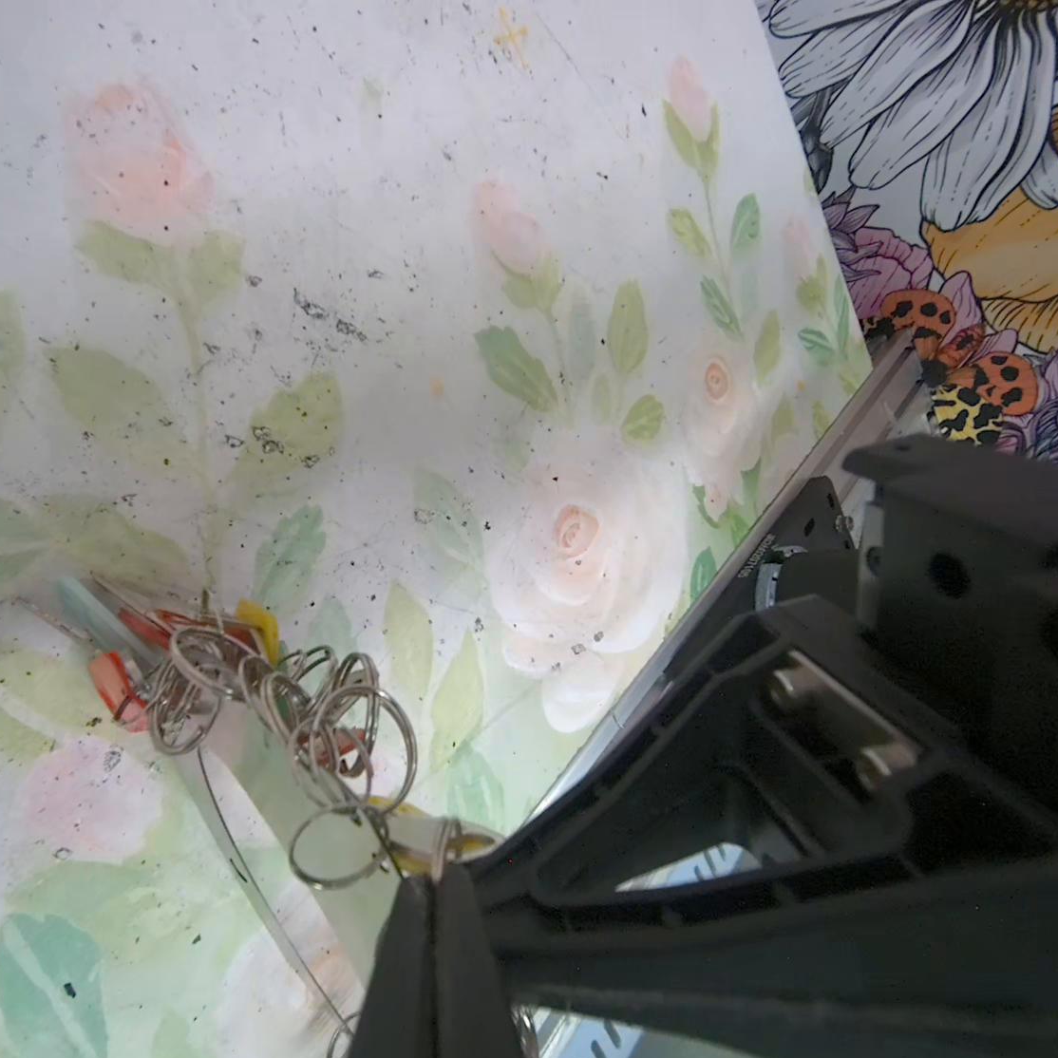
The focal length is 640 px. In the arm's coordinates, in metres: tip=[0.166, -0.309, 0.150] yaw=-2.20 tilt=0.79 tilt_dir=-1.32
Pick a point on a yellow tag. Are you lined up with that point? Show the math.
Yellow tag: pixel (254, 614)
Where the gripper would land if lowered straight down: (202, 758)
Error right in the image ≈ 0.016 m
Error up in the image ≈ 0.045 m
Image right, in the arm's axes = (cos(yaw), sin(yaw)) = (cos(-2.20), sin(-2.20)) = (-0.589, -0.808)
Image up, in the arm's axes = (-sin(yaw), cos(yaw)) = (0.808, -0.589)
Move = error right * image right + error up * image up = 0.016 * (-0.589, -0.808) + 0.045 * (0.808, -0.589) = (0.027, -0.039) m
Target = tip + move = (0.166, -0.309) + (0.027, -0.039) = (0.193, -0.348) m
Distance to move = sqrt(0.027^2 + (-0.039)^2) = 0.047 m
Lined up (within 0.02 m)? 0.047 >= 0.02, so no
